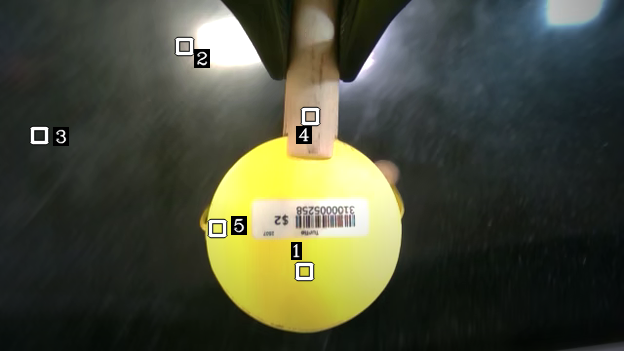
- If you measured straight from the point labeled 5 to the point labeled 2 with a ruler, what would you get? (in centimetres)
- ~17.4 centimetres
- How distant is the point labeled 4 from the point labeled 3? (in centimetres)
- ~22.2 centimetres
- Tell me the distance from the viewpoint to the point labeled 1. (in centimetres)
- ~8.5 centimetres
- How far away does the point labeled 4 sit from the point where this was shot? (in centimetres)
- ~8.5 centimetres
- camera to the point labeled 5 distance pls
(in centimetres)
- ~8.4 centimetres
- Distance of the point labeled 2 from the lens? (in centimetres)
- ~21.3 centimetres
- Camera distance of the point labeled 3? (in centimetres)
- ~21.1 centimetres
